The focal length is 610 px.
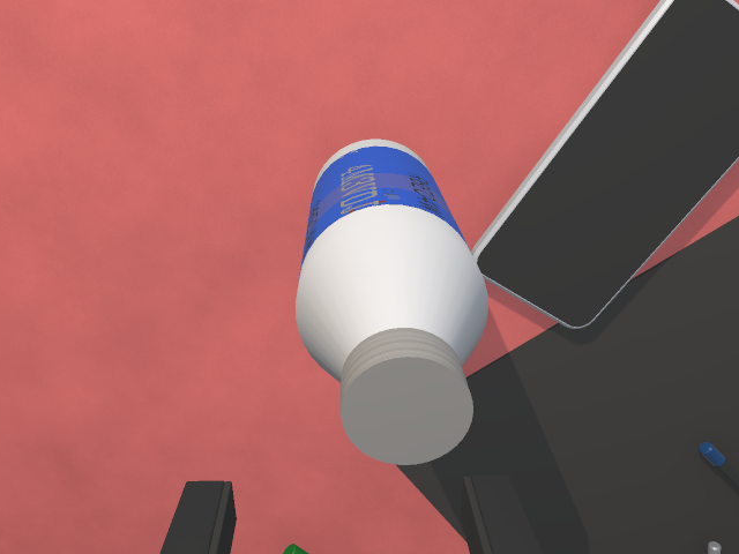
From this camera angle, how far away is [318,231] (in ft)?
0.642

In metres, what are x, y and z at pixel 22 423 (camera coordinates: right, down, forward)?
(-0.195, 0.082, 0.331)

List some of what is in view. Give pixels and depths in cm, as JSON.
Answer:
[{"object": "bottle", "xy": [390, 302], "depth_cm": 15.5}, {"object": "phone", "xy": [640, 156], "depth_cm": 27.3}]

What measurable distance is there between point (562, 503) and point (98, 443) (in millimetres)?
270

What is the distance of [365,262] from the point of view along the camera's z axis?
0.165 m

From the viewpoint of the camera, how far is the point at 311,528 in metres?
0.370

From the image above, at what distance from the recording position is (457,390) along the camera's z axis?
13.8 cm

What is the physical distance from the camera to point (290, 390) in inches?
12.94

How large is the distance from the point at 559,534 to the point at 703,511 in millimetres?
82

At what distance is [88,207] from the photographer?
28.2 centimetres

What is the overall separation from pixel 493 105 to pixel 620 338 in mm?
138

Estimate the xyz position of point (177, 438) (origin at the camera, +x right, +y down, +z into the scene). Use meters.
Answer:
(-0.109, 0.091, 0.339)

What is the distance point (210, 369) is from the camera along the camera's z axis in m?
0.322

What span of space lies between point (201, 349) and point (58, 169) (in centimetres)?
11.2

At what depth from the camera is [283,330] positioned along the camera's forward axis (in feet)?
1.028
